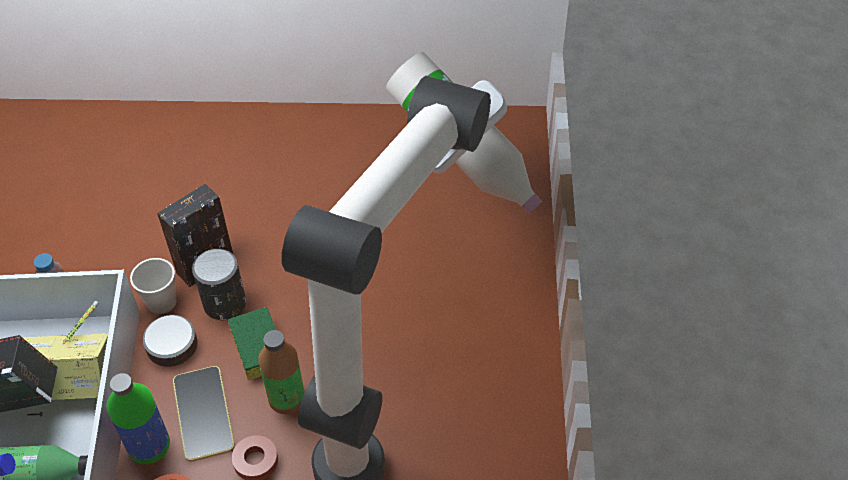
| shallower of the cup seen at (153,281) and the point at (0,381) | the point at (0,381) |
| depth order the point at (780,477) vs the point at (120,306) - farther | the point at (780,477) |
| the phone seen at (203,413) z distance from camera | 1.67 meters |
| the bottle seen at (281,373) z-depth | 1.59 meters |
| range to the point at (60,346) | 1.67 meters |
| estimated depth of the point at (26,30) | 2.00 meters |
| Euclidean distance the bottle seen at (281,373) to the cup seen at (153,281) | 0.36 meters |
